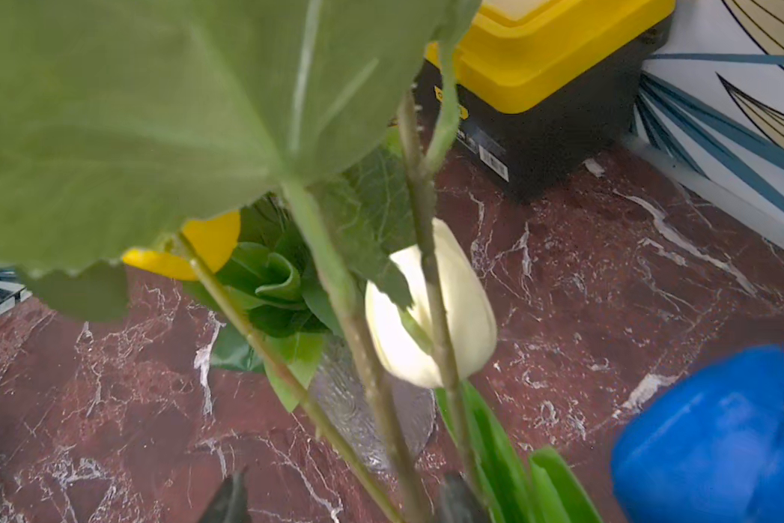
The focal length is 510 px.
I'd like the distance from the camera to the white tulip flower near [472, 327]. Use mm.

134

